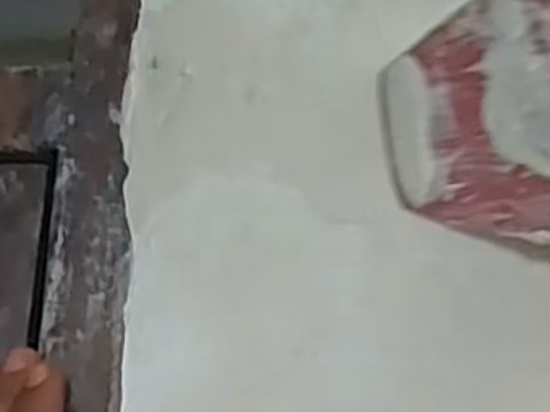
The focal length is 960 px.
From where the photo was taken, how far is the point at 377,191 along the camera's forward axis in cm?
33.3

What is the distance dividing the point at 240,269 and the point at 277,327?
0.024 m

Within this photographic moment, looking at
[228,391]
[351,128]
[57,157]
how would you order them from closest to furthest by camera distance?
[228,391], [351,128], [57,157]

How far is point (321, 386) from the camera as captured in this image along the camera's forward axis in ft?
1.002

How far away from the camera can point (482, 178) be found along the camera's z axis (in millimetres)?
325

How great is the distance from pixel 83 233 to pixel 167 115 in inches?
2.34

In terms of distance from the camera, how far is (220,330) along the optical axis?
31.5cm

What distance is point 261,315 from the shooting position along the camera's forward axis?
0.316 meters

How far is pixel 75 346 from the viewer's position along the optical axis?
35.0cm

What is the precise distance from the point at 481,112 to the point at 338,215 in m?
0.061

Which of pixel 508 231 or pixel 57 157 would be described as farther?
pixel 57 157

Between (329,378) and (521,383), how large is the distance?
6.1 centimetres

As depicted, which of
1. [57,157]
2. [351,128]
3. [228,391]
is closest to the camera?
[228,391]

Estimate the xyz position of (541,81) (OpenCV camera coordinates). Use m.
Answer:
(0.091, -0.043, 0.330)

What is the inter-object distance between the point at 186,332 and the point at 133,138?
0.076 metres

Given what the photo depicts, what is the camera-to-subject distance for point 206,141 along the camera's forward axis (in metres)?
0.342

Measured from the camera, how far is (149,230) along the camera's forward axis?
333 mm

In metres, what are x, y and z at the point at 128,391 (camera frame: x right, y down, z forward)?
(-0.048, 0.061, 0.312)

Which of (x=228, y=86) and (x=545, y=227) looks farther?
(x=228, y=86)

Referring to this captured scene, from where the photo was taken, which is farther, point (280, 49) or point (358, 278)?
point (280, 49)

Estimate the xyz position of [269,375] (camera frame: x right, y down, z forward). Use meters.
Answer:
(-0.002, 0.055, 0.308)

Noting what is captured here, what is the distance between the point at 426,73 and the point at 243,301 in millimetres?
106

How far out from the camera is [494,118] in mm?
331
